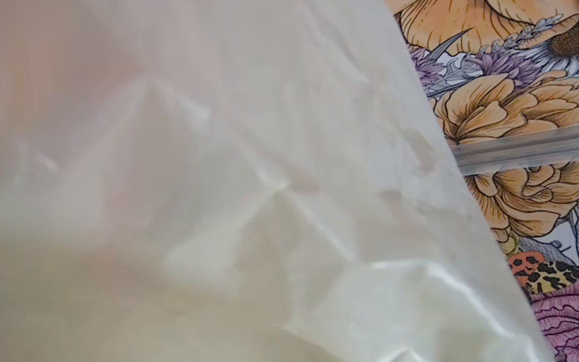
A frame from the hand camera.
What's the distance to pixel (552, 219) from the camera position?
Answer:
About 0.897 m
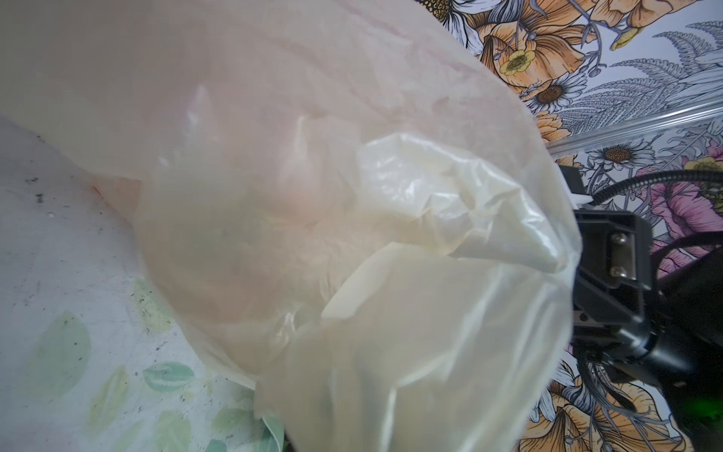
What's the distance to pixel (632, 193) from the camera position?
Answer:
About 0.652 m
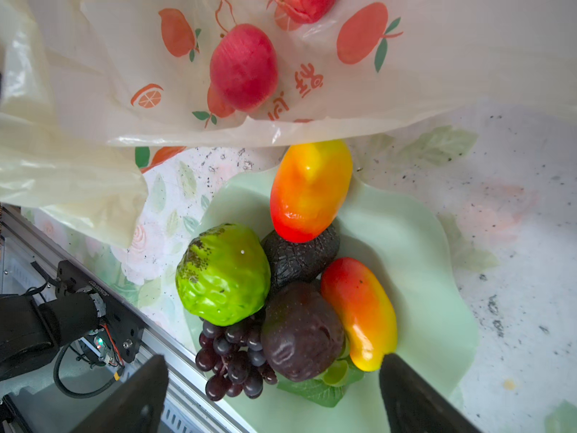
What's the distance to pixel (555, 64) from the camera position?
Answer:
About 0.181 m
